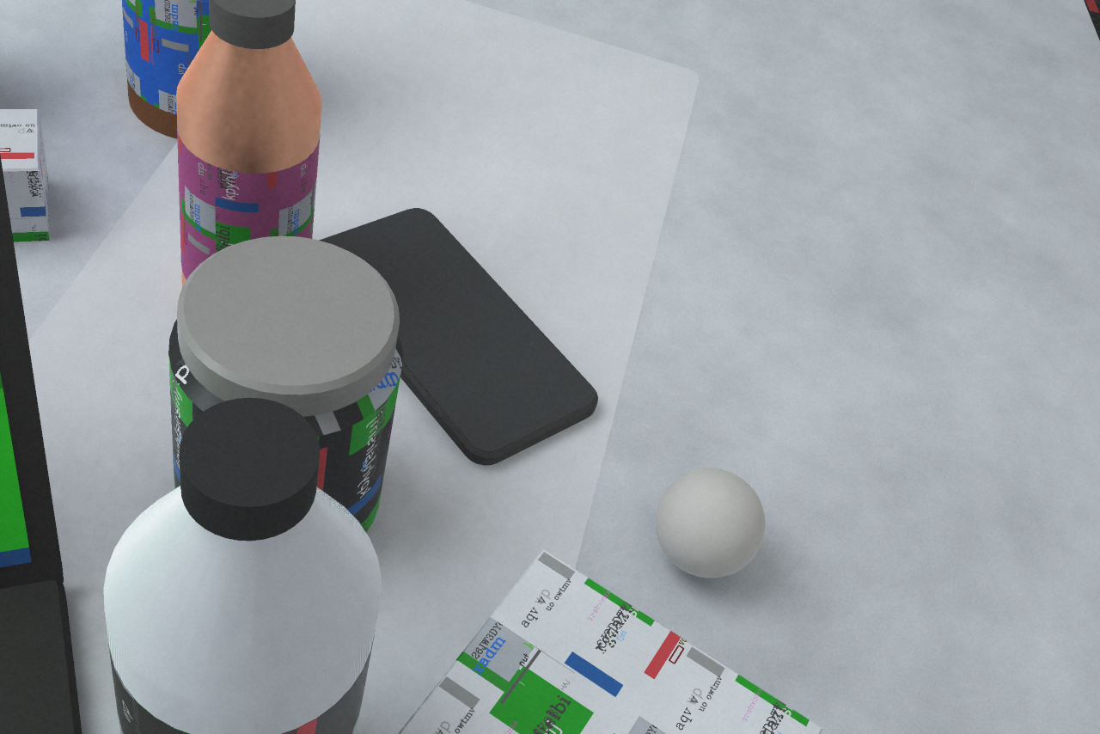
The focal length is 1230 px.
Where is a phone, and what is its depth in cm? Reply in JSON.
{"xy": [469, 341], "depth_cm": 54.0}
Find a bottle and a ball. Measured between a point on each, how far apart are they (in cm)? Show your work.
Bottle: pixel (242, 589), depth ≈ 27.9 cm
Ball: pixel (710, 522), depth ≈ 46.3 cm
Gap across the image ≈ 13.0 cm
Depth gap = 46.3 − 27.9 = 18.4 cm
Total distance = √(gap across the image² + depth gap²) = √(13.0² + 18.4²) = 22.5 cm
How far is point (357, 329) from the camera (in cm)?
40.0
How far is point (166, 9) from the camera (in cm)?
54.9
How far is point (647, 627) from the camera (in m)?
0.418
